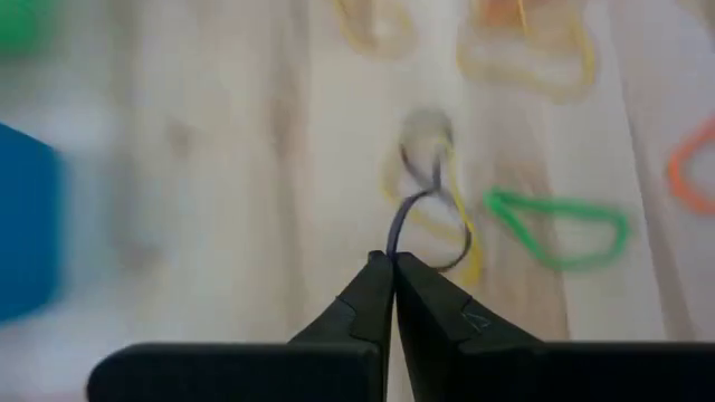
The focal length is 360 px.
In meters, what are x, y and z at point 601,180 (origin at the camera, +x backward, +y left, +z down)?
(-0.187, -0.125, -0.013)

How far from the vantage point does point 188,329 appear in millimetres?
209

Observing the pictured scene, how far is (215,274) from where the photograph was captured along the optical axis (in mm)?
211

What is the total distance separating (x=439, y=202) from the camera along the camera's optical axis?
0.198m

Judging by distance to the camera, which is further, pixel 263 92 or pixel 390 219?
pixel 263 92

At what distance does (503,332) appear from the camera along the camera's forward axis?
0.200 ft

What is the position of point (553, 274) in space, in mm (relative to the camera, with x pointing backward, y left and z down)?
(-184, -99, 36)

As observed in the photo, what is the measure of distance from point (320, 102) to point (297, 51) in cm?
3.7

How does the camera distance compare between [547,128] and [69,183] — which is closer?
[547,128]

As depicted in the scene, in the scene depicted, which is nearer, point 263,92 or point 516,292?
point 516,292

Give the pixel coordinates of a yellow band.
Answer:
[473,264]

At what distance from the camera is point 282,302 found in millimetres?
203

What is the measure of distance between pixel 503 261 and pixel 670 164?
0.322ft

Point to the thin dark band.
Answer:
[393,237]

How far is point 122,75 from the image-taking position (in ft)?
0.785

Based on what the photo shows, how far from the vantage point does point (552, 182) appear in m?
0.190

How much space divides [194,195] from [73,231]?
86 millimetres

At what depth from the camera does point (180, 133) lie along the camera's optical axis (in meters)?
0.227

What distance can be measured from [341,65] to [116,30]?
16.2 centimetres
